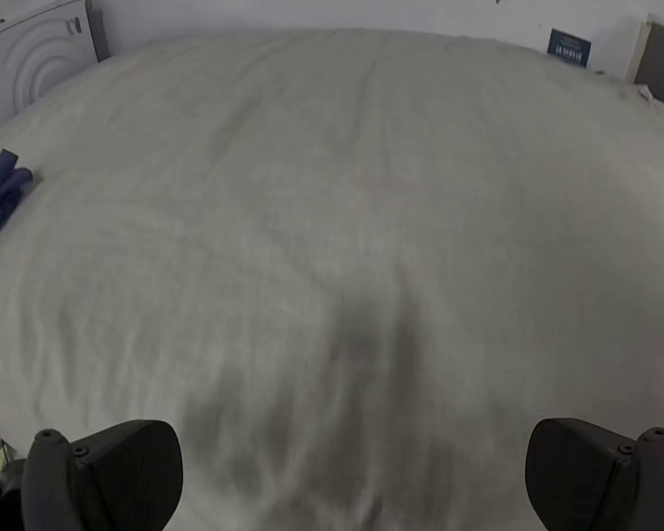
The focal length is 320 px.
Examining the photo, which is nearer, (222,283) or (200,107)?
(222,283)

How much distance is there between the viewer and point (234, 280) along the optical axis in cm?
18.1

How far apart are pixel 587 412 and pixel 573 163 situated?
0.891 ft

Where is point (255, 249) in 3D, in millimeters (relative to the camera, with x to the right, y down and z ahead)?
(-47, -10, 197)

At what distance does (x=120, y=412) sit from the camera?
130 millimetres

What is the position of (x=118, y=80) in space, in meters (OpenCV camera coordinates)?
(-0.483, -0.407, 0.539)

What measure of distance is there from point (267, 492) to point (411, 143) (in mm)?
285

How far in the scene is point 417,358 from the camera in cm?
15.1

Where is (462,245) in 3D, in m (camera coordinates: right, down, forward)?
(0.085, -0.013, 0.198)

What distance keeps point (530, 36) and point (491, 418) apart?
4.168 feet

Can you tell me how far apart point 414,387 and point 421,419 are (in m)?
0.016

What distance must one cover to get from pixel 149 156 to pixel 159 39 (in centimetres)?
121.9

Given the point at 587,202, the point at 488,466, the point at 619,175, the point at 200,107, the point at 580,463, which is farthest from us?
the point at 200,107

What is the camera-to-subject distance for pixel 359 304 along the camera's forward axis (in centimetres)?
17.1

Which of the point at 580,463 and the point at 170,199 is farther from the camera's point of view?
the point at 170,199

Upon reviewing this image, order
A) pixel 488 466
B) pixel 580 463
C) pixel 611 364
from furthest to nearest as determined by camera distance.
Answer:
pixel 611 364 → pixel 488 466 → pixel 580 463

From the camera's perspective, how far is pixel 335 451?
12.4 centimetres

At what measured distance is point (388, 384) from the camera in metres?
0.143

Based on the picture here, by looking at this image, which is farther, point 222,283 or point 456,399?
point 222,283

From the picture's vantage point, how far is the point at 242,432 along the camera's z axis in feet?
0.422

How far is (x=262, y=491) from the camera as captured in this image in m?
0.112

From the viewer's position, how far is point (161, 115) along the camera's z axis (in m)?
0.348

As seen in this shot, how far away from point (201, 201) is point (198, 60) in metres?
0.531
